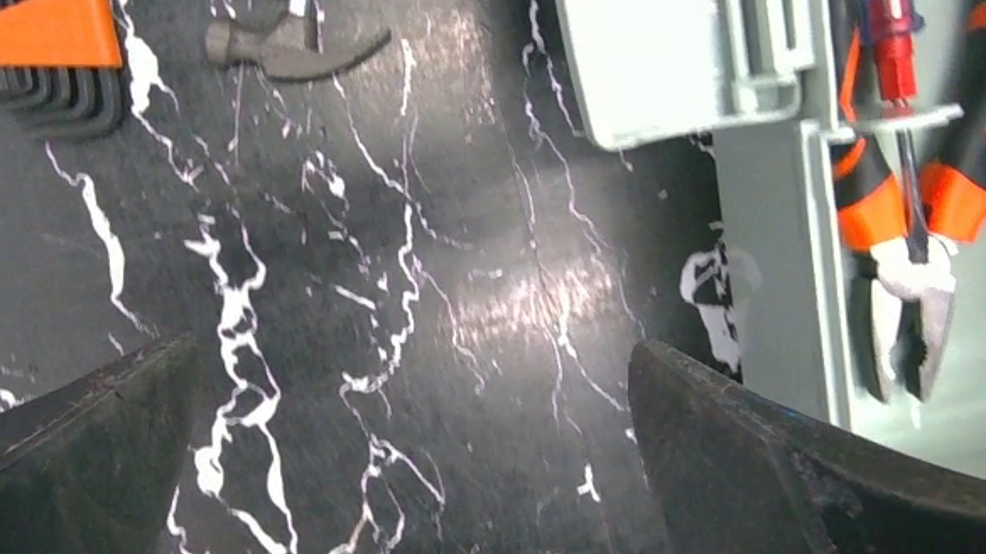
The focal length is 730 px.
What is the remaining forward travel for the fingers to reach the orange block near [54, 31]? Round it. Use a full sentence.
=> The approach-axis offset between the TCP and the orange block near [54, 31] is 15 cm.
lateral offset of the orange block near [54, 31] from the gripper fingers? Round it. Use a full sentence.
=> Compared with the fingertips, the orange block near [54, 31] sits off to the side by 13 cm to the left.
